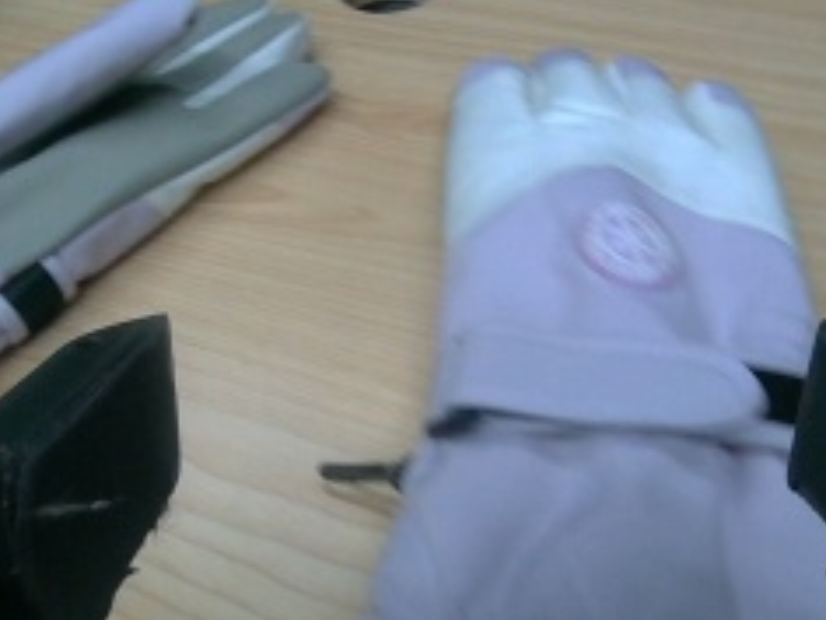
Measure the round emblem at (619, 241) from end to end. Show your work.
Physical span ≈ 2.6 cm
Endpoints: (582, 234), (675, 252)
Span in the image = √((675 − 582)² + (252 − 234)²) = 95 px
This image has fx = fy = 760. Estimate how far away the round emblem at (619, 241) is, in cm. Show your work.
Depth = focal length × physical span ÷ span in the image = 760 × 2.6 ÷ 95 = 20.8 cm
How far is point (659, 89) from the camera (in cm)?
27.1
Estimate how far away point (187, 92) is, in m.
0.300
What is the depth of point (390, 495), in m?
0.204
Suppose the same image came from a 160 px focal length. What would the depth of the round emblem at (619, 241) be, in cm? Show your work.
Depth = focal length × physical span ÷ span in the image = 160 × 2.6 ÷ 95 = 4.4 cm
